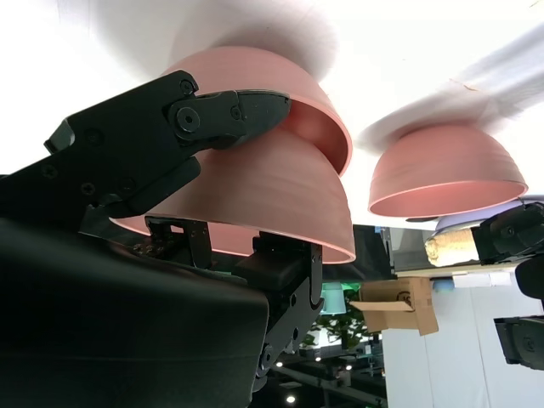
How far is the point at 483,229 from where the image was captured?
19.1 cm

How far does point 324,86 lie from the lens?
22.0cm

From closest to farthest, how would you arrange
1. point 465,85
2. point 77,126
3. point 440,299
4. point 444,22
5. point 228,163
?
point 77,126 < point 228,163 < point 444,22 < point 465,85 < point 440,299

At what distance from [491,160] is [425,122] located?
6.4cm

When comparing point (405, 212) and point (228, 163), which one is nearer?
point (228, 163)

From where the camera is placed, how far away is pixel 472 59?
0.650ft

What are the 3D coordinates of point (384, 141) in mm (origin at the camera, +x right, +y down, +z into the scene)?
(99, -58, 302)

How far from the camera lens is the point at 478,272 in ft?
5.25

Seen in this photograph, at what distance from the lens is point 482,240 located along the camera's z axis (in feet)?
0.62

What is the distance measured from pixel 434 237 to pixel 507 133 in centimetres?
30.1

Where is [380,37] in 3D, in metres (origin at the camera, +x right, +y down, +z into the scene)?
(0.057, -0.091, 0.180)

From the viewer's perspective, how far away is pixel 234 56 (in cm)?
14.1

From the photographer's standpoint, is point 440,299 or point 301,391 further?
point 301,391

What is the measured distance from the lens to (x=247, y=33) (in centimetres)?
17.3

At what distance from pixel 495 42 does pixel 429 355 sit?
86.91 inches

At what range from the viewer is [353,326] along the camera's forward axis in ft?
12.31

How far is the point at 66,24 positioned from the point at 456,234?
574mm

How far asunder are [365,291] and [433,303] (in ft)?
1.35

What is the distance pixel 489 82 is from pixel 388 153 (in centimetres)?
8.5

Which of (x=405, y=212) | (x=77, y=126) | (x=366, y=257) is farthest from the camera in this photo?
(x=366, y=257)

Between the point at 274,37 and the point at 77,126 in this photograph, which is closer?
the point at 77,126

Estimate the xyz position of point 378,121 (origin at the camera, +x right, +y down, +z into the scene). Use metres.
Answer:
(0.084, -0.068, 0.268)

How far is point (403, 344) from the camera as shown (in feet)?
7.02
